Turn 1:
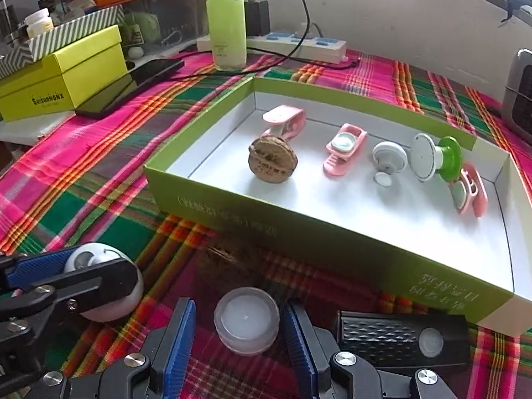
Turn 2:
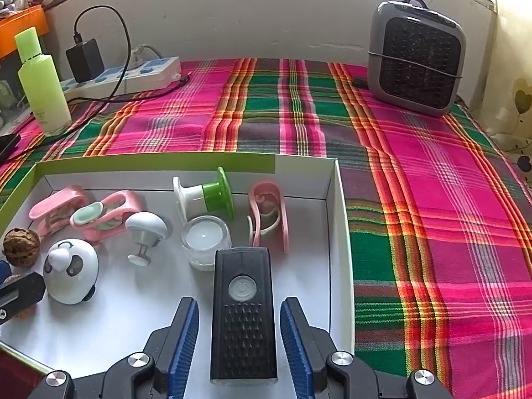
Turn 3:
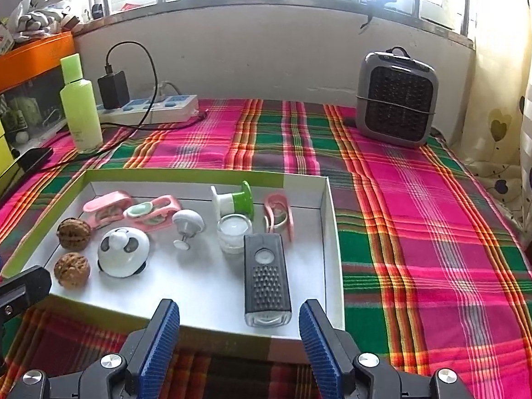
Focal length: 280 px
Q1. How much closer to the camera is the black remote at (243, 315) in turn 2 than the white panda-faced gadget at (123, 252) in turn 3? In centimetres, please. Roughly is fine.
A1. 8 cm

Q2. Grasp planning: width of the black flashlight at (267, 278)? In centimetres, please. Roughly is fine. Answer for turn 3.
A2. Roughly 3 cm

